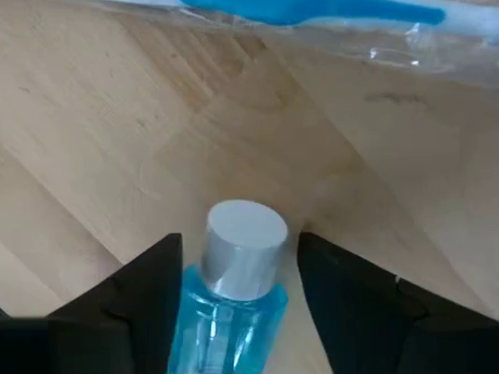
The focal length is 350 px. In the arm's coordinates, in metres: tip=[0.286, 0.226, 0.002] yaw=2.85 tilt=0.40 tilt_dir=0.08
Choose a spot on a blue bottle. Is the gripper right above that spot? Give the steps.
Blue bottle: at (232, 298)
Where the gripper would land: (240, 246)
Offset right in the image ≈ 0.002 m
Offset up in the image ≈ -0.007 m
Image right, in the arm's axes = (cos(yaw), sin(yaw)) = (cos(2.85), sin(2.85)) = (-0.958, 0.287)
Image up, in the arm's axes = (-sin(yaw), cos(yaw)) = (-0.287, -0.958)
Move = offset right × image right + offset up × image up = 0.002 × (-0.958, 0.287) + (-0.007) × (-0.287, -0.958) = (0.000, 0.007) m
Goal = tip + move = (0.286, 0.226) + (0.000, 0.007) = (0.286, 0.233) m
Length of the move = √(0.000² + 0.007²) = 0.007 m
Lined up (within 0.02 m)? 0.007 < 0.02, so yes
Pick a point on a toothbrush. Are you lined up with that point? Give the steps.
Toothbrush: at (358, 8)
Where the gripper would land: (240, 246)
Offset right in the image ≈ 0.021 m
Offset up in the image ≈ 0.067 m
Image right, in the arm's axes = (cos(yaw), sin(yaw)) = (cos(2.85), sin(2.85)) = (-0.958, 0.287)
Image up, in the arm's axes = (-sin(yaw), cos(yaw)) = (-0.287, -0.958)
Move = offset right × image right + offset up × image up = 0.021 × (-0.958, 0.287) + 0.067 × (-0.287, -0.958) = (-0.039, -0.058) m
Goal = tip + move = (0.286, 0.226) + (-0.039, -0.058) = (0.247, 0.168) m
Length of the move = √((-0.039)² + (-0.058)²) = 0.070 m
Lined up (within 0.02 m)? 0.070 ≥ 0.02, so no
